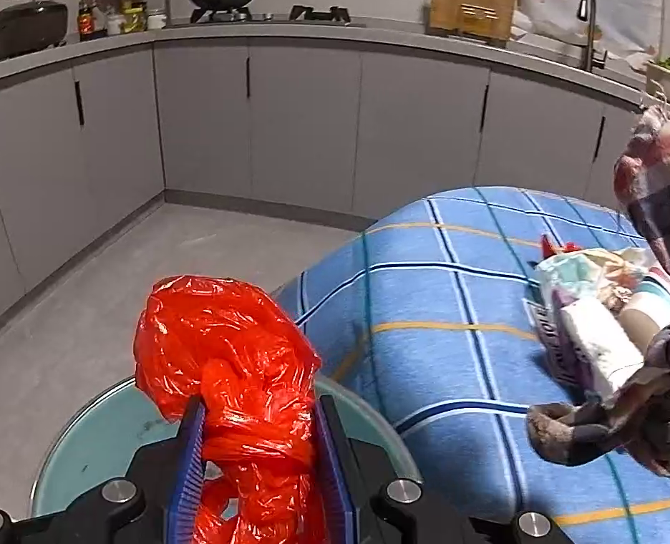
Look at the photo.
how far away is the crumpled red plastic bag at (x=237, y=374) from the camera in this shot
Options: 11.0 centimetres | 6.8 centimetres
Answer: 11.0 centimetres
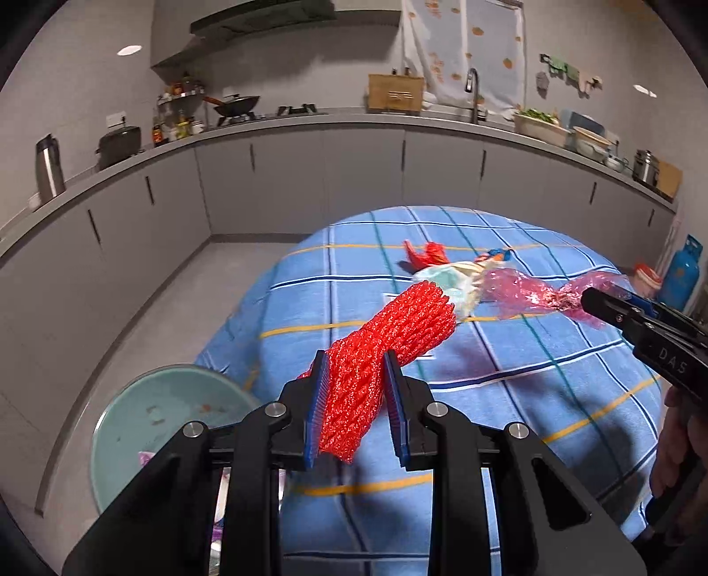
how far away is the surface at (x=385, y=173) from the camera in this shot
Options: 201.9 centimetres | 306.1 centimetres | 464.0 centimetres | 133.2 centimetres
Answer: 133.2 centimetres
